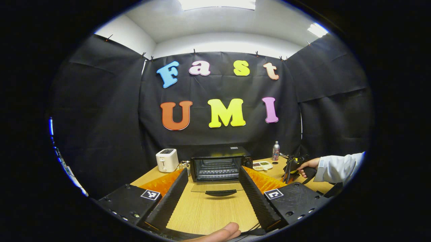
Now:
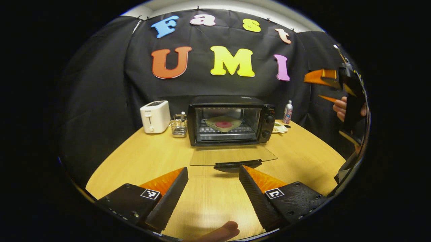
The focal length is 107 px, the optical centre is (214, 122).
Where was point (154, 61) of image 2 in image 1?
[163, 113]
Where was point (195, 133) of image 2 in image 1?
[195, 174]
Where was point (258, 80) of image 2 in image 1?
[249, 127]
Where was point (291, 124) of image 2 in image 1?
[279, 160]
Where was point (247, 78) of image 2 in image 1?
[239, 127]
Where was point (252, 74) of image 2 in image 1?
[243, 123]
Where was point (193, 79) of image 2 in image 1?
[195, 131]
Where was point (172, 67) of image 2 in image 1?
[178, 121]
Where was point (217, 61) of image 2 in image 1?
[213, 115]
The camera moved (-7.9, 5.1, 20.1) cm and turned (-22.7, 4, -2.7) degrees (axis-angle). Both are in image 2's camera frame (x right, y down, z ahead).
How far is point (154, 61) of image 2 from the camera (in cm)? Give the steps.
Match in image 1: (163, 113)
Lens distortion: too large to triangulate
Depth ≈ 57.4 cm
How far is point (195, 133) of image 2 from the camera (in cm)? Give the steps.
Match in image 1: (195, 174)
Lens distortion: too large to triangulate
Depth ≈ 39.7 cm
